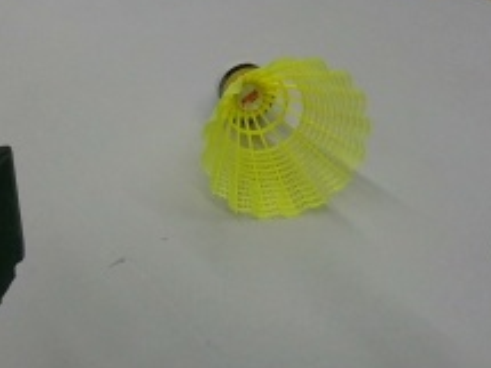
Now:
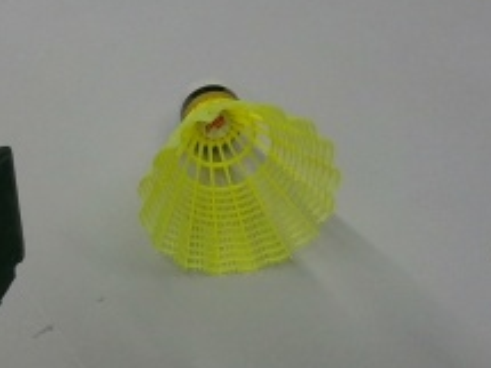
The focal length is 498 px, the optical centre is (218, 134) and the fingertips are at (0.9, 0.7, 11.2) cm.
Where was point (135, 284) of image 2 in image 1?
[193, 226]
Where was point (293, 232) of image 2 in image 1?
[328, 181]
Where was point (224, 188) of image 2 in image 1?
[262, 151]
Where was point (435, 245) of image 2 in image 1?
[449, 199]
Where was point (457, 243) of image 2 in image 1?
[469, 199]
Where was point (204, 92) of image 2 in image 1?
[239, 69]
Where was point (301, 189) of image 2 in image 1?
[333, 143]
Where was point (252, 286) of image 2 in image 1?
[295, 227]
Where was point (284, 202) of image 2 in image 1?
[317, 158]
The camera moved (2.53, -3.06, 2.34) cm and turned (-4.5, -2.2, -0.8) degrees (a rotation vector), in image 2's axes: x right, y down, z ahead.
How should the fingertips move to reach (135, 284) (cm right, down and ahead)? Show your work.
Match in image 1: (193, 226)
Lens distortion: small
Without the rotation = (193, 226) rotated by (4.5, 2.2, 0.8) degrees = (211, 186)
Shift in y = 186 - 284 = -98 px
Pixels from centre = 186 - 134 = 52 px
Depth = (focal length * move down - pixels from centre * move ahead) / shift = (498 * (-3.06) - 52 * 2.34) / (-98) = (-1523.88 - 121.68) / (-98) = -1645.56 / (-98) = 16.8 cm
Right of the camera = (x - centre x) * depth / focal length = (135 - 218) * 16.8 / 498 = -2.8 cm
Down from the camera = (y - centre y) * depth / focal length = (284 - 134) * 16.8 / 498 = 5.1 cm
Offset = (right, down, depth) - fingertips = (-2.8, 5.1, 16.8) - (0.9, 0.7, 11.2) = (-3.7, 4.4, 5.6) cm
If I closed now, would that point be between the fingertips? no
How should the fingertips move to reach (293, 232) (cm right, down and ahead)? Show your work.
Match in image 1: (328, 181)
Lens distortion: small
Without the rotation = (328, 181) rotated by (4.5, 2.2, 0.8) degrees = (347, 144)
Shift in y = 144 - 232 = -88 px
Pixels from centre = 144 - 134 = 10 px
Depth = (focal length * move down - pixels from centre * move ahead) / shift = (498 * (-3.06) - 10 * 2.34) / (-88) = (-1523.88 - 23.4) / (-88) = -1547.28 / (-88) = 17.6 cm
Right of the camera = (x - centre x) * depth / focal length = (293 - 218) * 17.6 / 498 = 2.7 cm
Down from the camera = (y - centre y) * depth / focal length = (232 - 134) * 17.6 / 498 = 3.5 cm
Offset = (right, down, depth) - fingertips = (2.7, 3.5, 17.6) - (0.9, 0.7, 11.2) = (1.8, 2.8, 6.4) cm
If I closed now, would that point be between the fingertips? no
